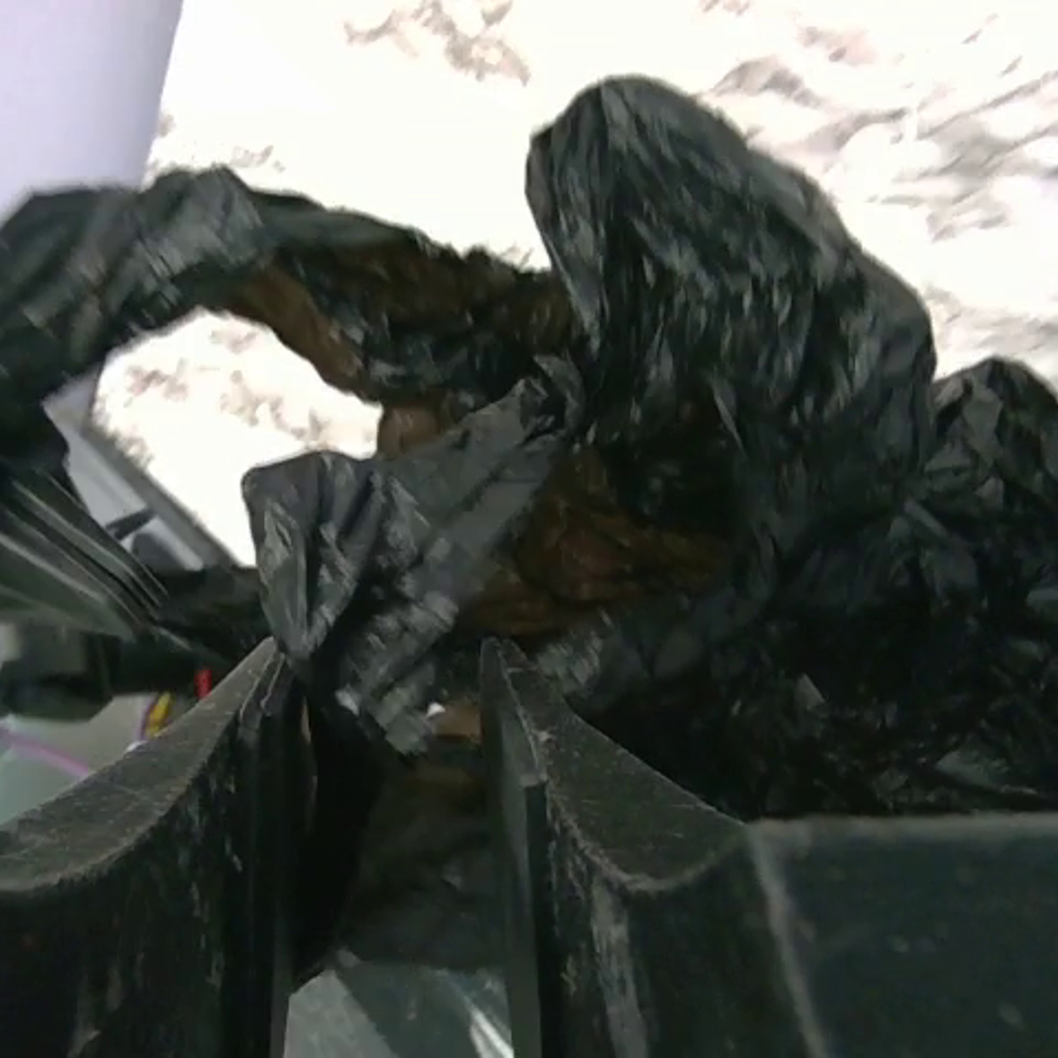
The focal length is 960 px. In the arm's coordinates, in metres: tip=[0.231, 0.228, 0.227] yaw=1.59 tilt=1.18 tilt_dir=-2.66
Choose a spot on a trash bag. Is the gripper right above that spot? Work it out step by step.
Trash bag: pixel (913, 673)
Where the gripper would land: (923, 640)
Offset right in the image ≈ 0.026 m
Offset up in the image ≈ -0.006 m
Image right, in the arm's axes = (cos(yaw), sin(yaw)) = (cos(1.59), sin(1.59)) = (-0.019, 1.000)
Image up, in the arm's axes = (-sin(yaw), cos(yaw)) = (-1.000, -0.019)
Move = offset right * image right + offset up * image up = 0.026 * (-0.019, 1.000) + (-0.006) * (-1.000, -0.019) = (0.006, 0.026) m
Target = tip + move = (0.231, 0.228) + (0.006, 0.026) = (0.237, 0.254) m
Distance to move = sqrt(0.006^2 + 0.026^2) = 0.027 m
Lined up (within 0.02 m)? 0.027 >= 0.02, so no
